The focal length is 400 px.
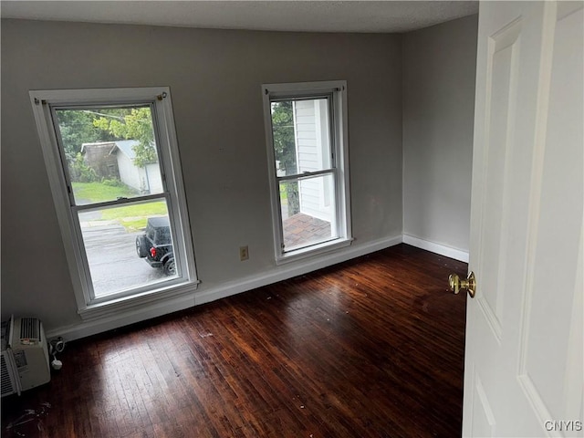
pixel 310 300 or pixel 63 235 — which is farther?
pixel 310 300

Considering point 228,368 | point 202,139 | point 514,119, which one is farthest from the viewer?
point 202,139

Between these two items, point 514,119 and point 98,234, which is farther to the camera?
point 98,234

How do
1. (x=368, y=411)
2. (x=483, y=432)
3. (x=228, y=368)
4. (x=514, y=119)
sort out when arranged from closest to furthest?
(x=514, y=119)
(x=483, y=432)
(x=368, y=411)
(x=228, y=368)

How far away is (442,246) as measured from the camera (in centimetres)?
399

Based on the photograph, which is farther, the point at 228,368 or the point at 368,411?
the point at 228,368

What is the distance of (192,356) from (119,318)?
76cm

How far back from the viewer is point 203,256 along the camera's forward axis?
324 centimetres

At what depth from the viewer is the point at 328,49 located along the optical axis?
347 centimetres

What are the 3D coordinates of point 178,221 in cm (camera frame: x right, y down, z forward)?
(-88, 2, 309)

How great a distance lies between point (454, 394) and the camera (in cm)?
213

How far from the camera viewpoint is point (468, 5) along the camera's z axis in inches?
110

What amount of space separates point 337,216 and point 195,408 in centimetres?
229

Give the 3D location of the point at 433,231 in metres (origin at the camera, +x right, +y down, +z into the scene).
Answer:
(1.44, 0.12, 4.06)

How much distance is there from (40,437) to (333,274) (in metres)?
2.48

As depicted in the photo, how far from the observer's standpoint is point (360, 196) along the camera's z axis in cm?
400

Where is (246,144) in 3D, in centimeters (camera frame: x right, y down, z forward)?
(-37, -60, 324)

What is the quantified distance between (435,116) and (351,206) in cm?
115

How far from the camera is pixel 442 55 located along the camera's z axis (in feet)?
11.6

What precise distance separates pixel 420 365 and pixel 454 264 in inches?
65.1

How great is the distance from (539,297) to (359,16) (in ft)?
8.77

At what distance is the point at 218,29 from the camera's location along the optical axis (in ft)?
9.65

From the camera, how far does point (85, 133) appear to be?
106 inches
